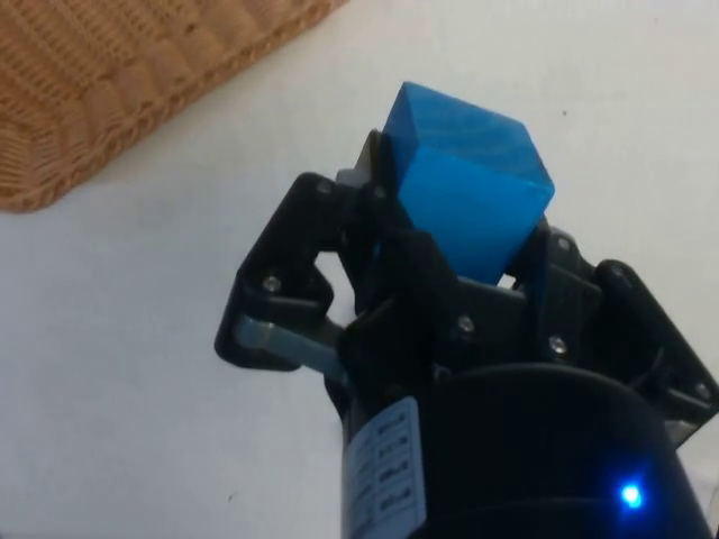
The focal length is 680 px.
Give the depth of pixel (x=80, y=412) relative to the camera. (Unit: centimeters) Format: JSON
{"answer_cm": 61.1}
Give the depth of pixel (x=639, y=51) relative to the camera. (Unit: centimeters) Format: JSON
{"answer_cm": 50.9}
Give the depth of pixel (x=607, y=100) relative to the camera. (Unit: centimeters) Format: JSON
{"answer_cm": 52.6}
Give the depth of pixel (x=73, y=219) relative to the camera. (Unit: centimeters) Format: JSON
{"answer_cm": 51.4}
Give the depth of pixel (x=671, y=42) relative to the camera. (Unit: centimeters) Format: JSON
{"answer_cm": 50.9}
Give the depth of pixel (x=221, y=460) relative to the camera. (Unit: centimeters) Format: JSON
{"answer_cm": 67.1}
